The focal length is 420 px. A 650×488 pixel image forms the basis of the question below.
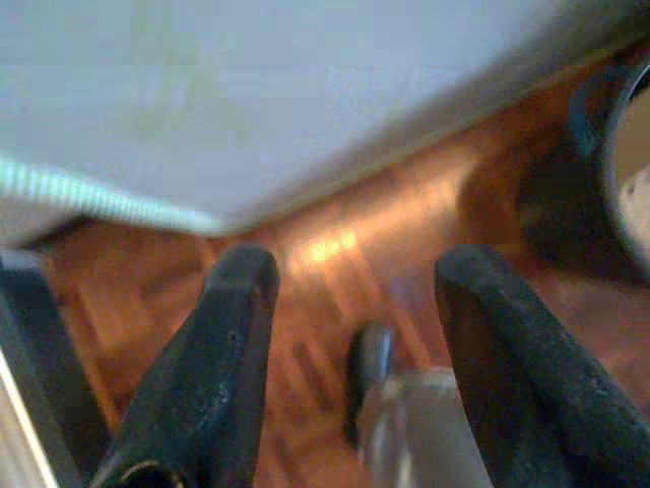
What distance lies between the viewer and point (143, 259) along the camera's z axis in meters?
0.62

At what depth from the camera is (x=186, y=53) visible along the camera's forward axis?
22.3 centimetres

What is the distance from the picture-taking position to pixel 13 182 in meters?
0.26

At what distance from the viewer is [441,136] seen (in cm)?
61.7

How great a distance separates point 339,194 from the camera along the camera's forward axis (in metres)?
0.62

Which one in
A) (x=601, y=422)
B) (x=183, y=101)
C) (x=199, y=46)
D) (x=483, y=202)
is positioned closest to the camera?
(x=601, y=422)

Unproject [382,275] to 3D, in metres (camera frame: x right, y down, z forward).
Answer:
(0.085, 0.044, 0.625)

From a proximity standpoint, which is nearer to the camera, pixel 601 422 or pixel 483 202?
pixel 601 422

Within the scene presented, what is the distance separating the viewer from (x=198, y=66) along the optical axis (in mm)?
239

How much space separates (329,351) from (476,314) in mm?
567

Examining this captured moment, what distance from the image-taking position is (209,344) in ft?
0.21

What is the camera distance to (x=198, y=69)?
24.2 cm

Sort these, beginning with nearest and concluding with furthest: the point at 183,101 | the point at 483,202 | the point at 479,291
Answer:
the point at 479,291 < the point at 183,101 < the point at 483,202

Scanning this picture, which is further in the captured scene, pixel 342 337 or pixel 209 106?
pixel 342 337

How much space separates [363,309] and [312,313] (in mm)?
77

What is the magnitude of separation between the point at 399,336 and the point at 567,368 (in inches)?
22.78

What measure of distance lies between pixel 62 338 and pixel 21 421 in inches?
4.68

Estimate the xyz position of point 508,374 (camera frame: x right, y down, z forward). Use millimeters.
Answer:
(30, 21, 67)

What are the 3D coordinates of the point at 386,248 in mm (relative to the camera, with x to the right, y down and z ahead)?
(91, 4, 625)

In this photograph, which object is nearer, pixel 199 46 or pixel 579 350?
pixel 579 350

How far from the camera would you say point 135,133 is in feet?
0.89

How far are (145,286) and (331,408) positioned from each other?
0.34 metres

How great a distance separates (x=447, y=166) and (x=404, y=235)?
4.85 inches
